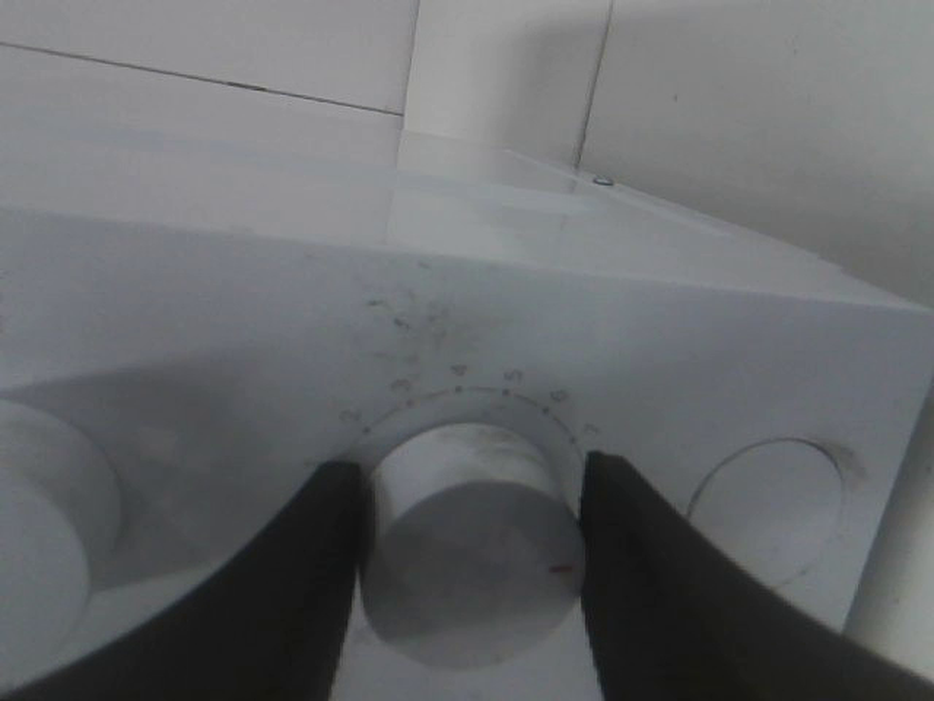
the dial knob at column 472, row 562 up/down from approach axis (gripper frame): down 0.2 cm
